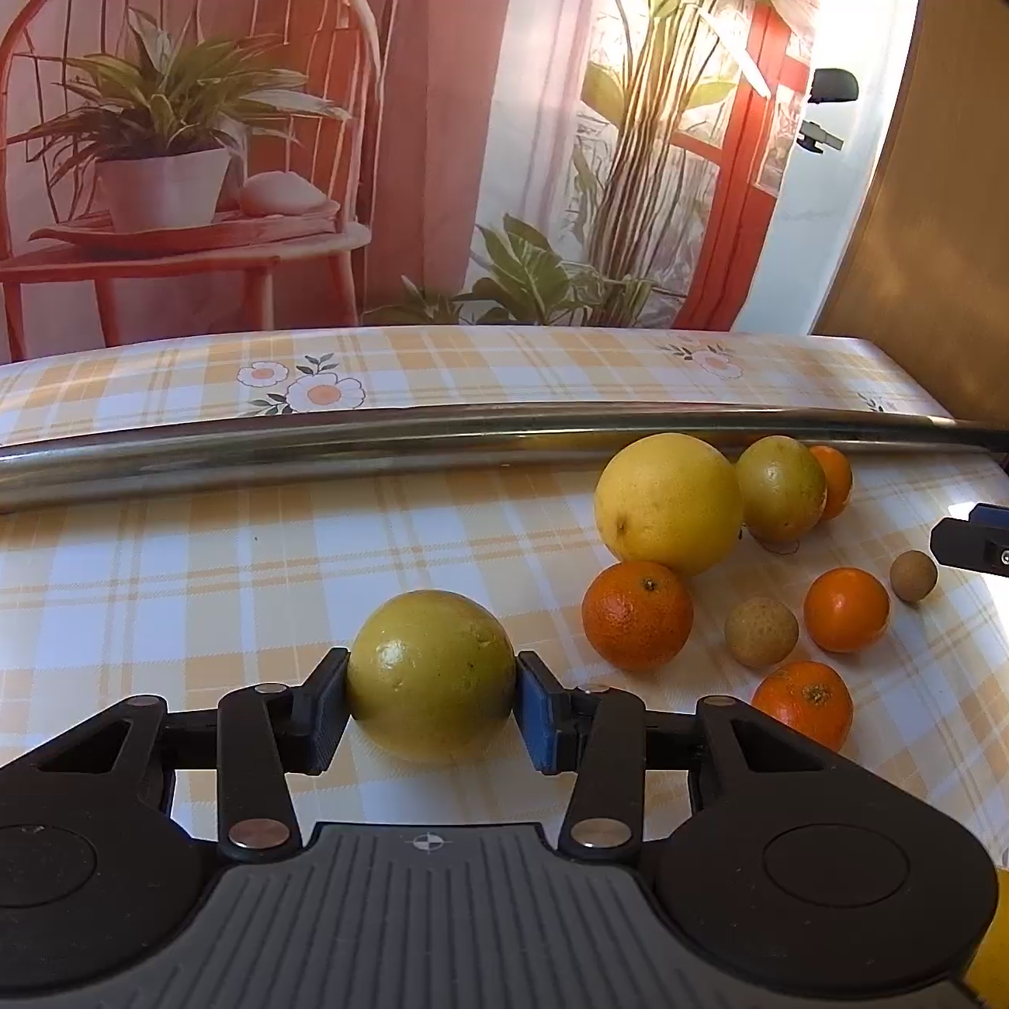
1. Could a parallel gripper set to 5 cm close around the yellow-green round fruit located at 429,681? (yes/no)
yes
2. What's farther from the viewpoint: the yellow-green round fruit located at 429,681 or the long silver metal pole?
the long silver metal pole
